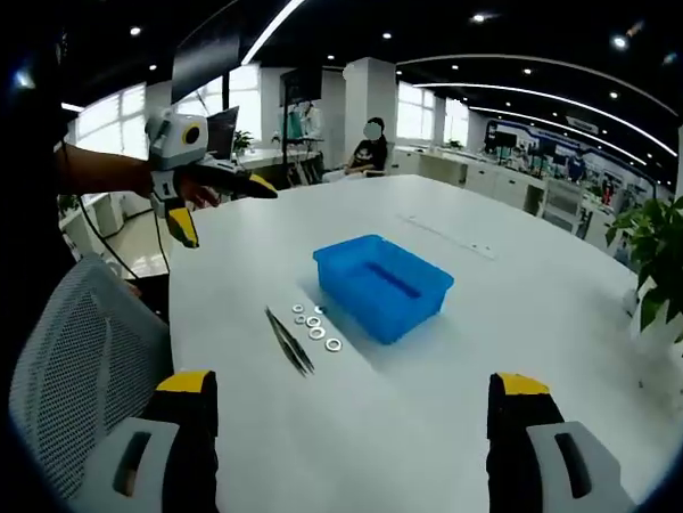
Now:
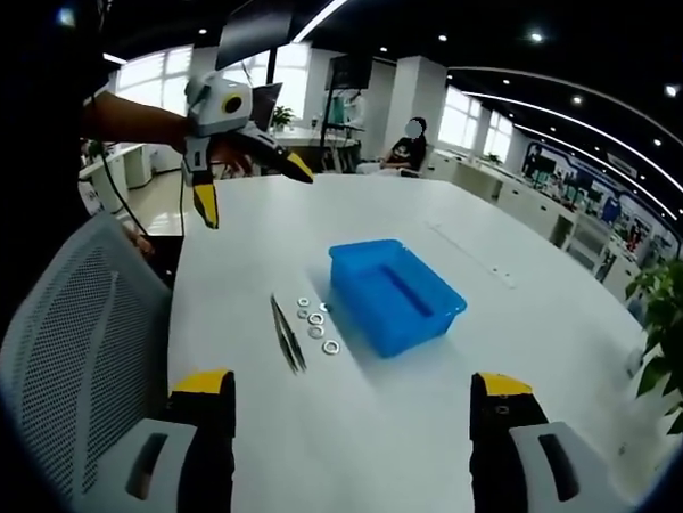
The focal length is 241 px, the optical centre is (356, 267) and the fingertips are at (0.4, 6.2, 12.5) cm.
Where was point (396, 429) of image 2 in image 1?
[411, 408]
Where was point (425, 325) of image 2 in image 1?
[418, 307]
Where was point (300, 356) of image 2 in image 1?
[306, 358]
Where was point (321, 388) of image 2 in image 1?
[329, 384]
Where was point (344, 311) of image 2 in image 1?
[338, 310]
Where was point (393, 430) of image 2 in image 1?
[408, 410]
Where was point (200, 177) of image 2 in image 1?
[172, 204]
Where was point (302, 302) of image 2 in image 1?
[296, 309]
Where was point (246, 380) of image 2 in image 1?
[256, 390]
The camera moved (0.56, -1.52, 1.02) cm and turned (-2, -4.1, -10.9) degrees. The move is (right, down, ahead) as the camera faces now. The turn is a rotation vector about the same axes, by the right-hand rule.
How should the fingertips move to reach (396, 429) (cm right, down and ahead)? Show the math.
In image 1: (411, 408)
Lens distortion: too large to triangulate
Estimated depth ~ 19.0 cm
Right of the camera ~ 3.8 cm
Down from the camera ~ 15.4 cm
From the fingertips = (right, down, depth) - fingertips = (3.8, 15.4, 19.0) - (0.4, 6.2, 12.5) = (3.4, 9.2, 6.5) cm
Would closing now pinch that exact spot? no
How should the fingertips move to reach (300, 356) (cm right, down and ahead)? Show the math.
In image 1: (306, 358)
Lens distortion: small
Corrected for the turn = (306, 358) rotated by (2, 4.1, 10.9) degrees = (309, 338)
Parallax in y = 338 - 356 = -18 px
Pixels from centre = 338 - 267 = 71 px
Depth = (focal length * move down - pixels from centre * move ahead) / parallax = (241 * (-1.52) - 71 * 1.02) / (-18) = (-366.32 - 72.42) / (-18) = -438.74 / (-18) = 24.4 cm
Right of the camera ~ -6.0 cm
Down from the camera ~ 9.5 cm
From the fingertips = (right, down, depth) - fingertips = (-6.0, 9.5, 24.4) - (0.4, 6.2, 12.5) = (-6.4, 3.3, 11.9) cm
Would closing now pinch that exact spot? no
